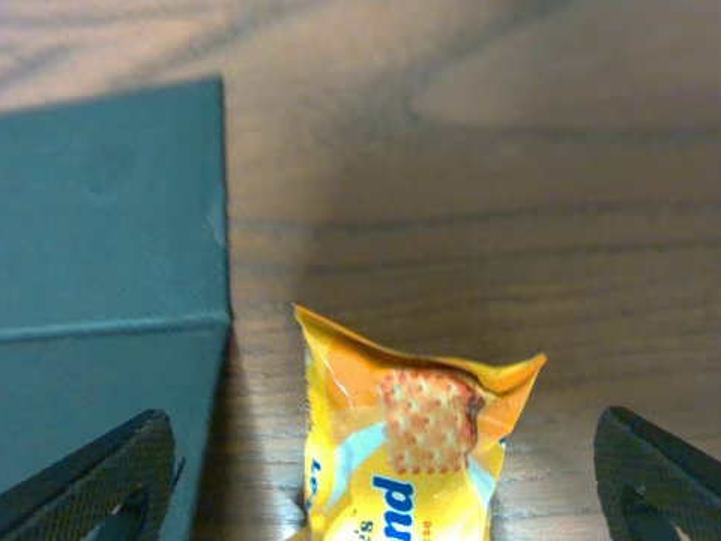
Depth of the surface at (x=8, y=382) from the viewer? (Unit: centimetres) Estimated at 14.9 centimetres.
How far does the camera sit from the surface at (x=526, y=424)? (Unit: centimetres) Somewhere near 13.0 centimetres.
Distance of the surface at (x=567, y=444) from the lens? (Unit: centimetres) 12.8 centimetres from the camera.
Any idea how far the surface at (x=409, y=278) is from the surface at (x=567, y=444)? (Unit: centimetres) Looks like 6.1 centimetres.
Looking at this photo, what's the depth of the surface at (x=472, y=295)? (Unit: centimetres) About 13.6 centimetres.
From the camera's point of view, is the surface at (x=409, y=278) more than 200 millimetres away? no
